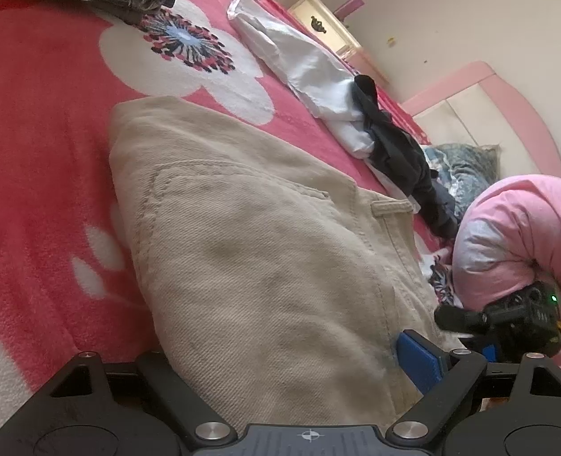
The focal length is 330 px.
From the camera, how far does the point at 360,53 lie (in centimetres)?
130.9

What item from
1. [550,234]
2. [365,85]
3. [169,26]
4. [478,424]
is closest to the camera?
[478,424]

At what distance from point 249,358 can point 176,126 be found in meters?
0.11

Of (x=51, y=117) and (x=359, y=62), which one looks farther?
(x=359, y=62)

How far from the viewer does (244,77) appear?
13.15 inches

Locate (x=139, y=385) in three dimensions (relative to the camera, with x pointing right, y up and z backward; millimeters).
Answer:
(-43, -45, -85)

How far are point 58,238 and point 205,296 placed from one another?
0.07 m

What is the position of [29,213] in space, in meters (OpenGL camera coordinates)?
(-0.101, 0.008, -0.106)

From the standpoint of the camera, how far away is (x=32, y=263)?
0.323 ft

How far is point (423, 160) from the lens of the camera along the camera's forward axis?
501 mm

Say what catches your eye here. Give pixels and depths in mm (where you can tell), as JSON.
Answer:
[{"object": "pink headboard", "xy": [511, 95], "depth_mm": 1176}, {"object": "folded beige trousers", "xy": [265, 252], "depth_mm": 128}, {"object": "pink blanket", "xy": [33, 149]}]

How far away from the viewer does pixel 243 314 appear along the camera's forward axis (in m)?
0.11

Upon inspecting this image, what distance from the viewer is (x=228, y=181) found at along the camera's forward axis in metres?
0.14

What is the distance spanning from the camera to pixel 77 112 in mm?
148

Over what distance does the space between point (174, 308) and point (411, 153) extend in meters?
0.48

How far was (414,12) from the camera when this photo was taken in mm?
1484

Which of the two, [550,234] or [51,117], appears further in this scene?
[550,234]

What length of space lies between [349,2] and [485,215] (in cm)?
141.9
